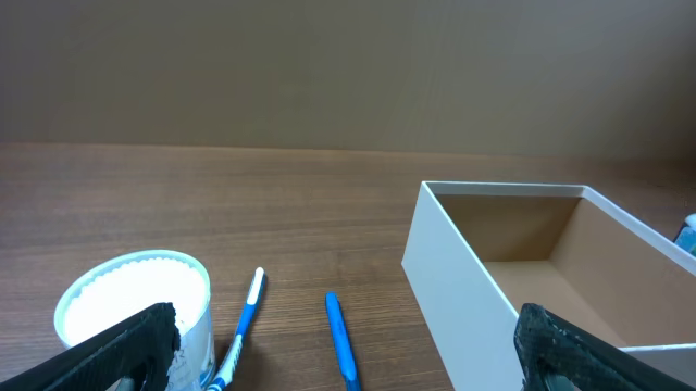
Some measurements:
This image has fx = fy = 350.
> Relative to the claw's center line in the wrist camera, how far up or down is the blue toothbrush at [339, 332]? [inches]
Down by 5.9 inches.
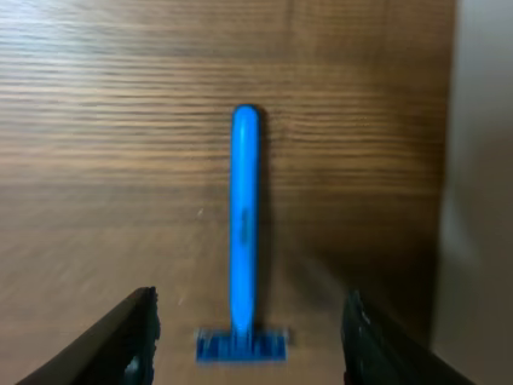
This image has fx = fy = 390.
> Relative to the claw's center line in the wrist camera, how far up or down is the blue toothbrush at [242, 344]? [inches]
Down by 2.9 inches.
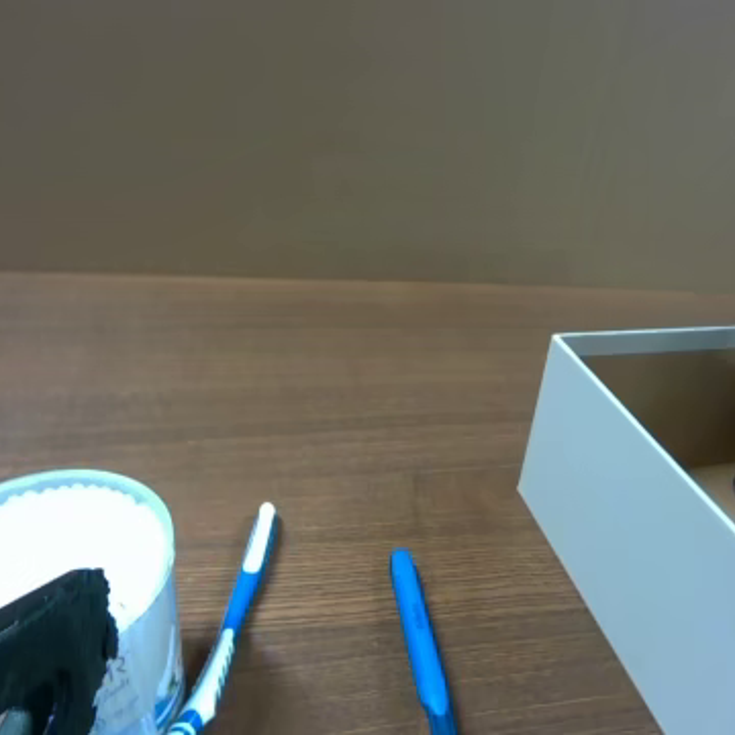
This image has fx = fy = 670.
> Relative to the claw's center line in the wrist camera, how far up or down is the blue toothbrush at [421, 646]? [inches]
Down by 5.9 inches.
